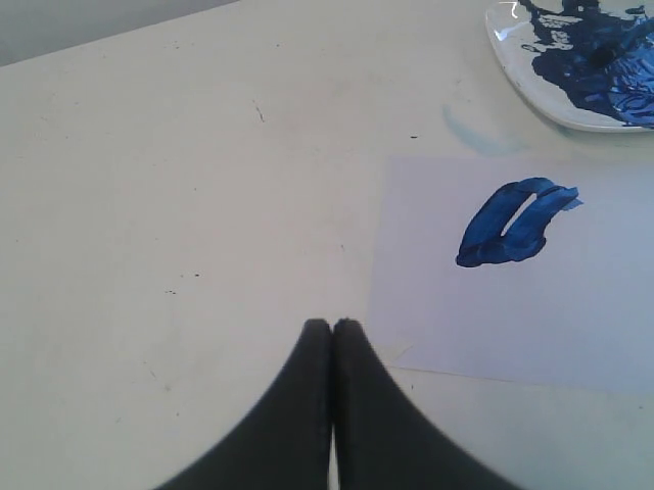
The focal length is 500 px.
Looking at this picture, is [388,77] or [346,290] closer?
[346,290]

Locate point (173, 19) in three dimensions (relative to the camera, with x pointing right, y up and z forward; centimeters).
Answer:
(-21.3, 28.3, 70.9)

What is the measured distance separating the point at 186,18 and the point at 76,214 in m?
0.358

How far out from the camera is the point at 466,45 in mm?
582

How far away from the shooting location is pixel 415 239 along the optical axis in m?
0.411

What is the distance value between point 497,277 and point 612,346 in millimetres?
85

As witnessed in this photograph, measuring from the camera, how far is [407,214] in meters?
0.429

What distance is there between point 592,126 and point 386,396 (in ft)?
1.409

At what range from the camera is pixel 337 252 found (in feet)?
1.350

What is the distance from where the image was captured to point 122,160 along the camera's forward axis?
52.0 cm

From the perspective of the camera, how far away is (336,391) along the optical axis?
0.090 metres

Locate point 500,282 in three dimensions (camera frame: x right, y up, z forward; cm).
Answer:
(12.9, -4.5, 37.4)

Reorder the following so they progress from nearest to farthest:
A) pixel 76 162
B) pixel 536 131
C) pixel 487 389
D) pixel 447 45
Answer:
1. pixel 487 389
2. pixel 536 131
3. pixel 76 162
4. pixel 447 45

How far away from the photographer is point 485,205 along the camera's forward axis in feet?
1.387

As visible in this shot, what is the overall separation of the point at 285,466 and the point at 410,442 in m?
0.018

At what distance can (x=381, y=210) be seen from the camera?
43.6 cm

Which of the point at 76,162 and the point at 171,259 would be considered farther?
the point at 76,162

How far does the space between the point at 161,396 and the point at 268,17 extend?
515 mm

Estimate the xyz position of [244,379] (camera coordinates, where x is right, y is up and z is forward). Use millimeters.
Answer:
(-56, -108, 348)

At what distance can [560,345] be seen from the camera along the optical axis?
337 millimetres

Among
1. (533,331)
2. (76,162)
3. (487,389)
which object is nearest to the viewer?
(487,389)

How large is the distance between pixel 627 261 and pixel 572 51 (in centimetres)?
26.3

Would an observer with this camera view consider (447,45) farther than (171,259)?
Yes
